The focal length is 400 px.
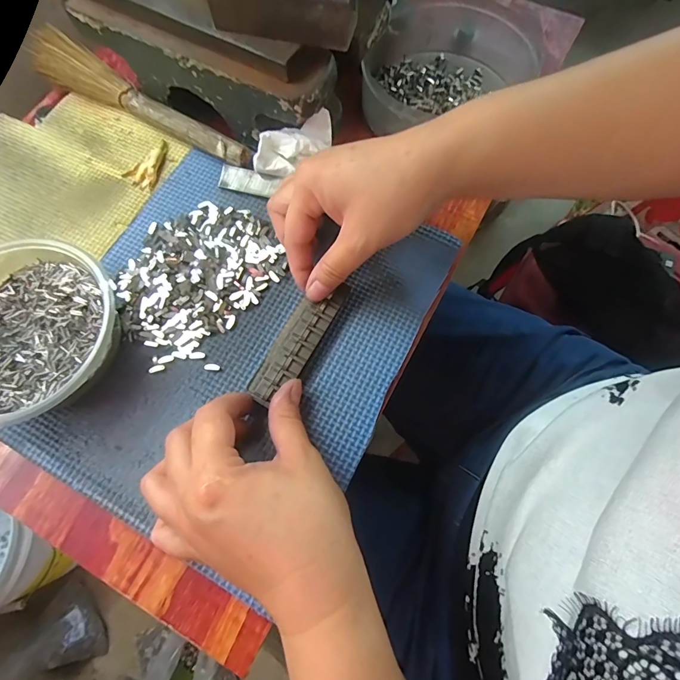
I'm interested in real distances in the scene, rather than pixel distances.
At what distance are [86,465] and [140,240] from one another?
16.3cm

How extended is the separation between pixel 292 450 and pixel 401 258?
16.0 centimetres

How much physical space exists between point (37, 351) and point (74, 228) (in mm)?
112

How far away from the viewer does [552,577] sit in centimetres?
23.2

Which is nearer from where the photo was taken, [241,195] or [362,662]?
[362,662]

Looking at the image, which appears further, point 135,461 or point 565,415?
point 565,415

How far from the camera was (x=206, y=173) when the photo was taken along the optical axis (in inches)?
12.72

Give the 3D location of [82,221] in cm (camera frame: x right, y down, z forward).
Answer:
(-19.9, -9.2, 30.9)

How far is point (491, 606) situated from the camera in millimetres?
264

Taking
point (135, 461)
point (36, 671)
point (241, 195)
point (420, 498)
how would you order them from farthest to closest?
point (36, 671)
point (420, 498)
point (241, 195)
point (135, 461)

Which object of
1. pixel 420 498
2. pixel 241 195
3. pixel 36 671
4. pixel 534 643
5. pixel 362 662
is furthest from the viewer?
pixel 36 671

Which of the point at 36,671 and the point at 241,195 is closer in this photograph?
the point at 241,195

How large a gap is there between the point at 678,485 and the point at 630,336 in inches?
19.38

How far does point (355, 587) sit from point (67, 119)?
16.59 inches

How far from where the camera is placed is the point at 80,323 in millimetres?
247

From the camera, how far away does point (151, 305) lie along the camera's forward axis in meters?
0.273

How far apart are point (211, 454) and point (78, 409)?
0.425ft

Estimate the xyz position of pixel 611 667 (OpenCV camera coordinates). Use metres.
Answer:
(0.103, 0.124, 0.151)

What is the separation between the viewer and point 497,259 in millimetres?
791

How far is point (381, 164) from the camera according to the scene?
0.211 meters

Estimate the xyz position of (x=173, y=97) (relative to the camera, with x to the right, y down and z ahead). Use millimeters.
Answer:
(-134, -196, 323)

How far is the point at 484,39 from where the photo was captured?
37.3cm

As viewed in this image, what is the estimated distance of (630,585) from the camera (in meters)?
0.168
